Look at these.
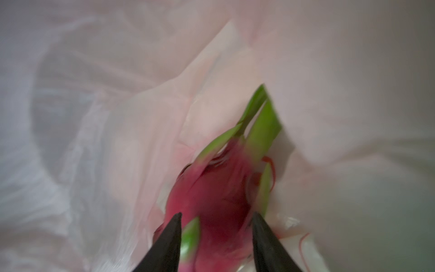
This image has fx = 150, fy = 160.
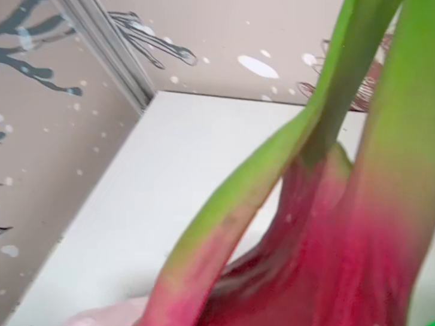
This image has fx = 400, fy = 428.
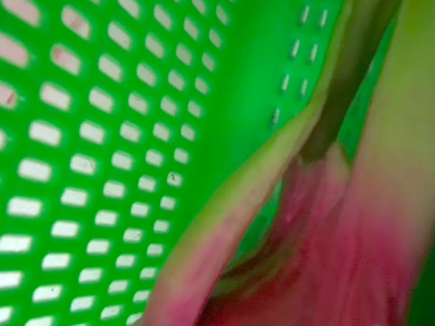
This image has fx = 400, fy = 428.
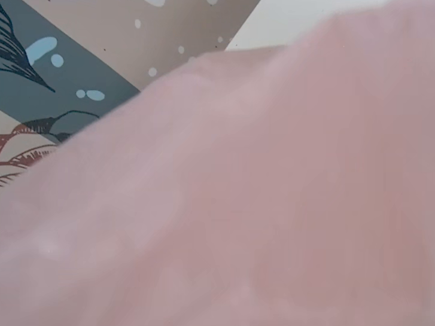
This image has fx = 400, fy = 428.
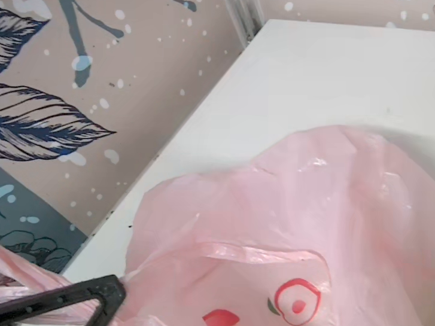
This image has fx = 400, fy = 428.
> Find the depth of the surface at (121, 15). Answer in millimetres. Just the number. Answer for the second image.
703
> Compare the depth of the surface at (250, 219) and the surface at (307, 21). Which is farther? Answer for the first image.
surface at (307, 21)
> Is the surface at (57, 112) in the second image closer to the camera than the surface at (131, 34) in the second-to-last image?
No.
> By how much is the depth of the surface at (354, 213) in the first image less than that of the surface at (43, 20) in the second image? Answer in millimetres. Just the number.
573
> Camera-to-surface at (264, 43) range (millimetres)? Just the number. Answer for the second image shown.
589
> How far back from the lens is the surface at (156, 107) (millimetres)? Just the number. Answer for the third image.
115
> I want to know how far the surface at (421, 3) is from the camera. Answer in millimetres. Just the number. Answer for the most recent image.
555
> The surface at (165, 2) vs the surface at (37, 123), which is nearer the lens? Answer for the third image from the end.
surface at (37, 123)
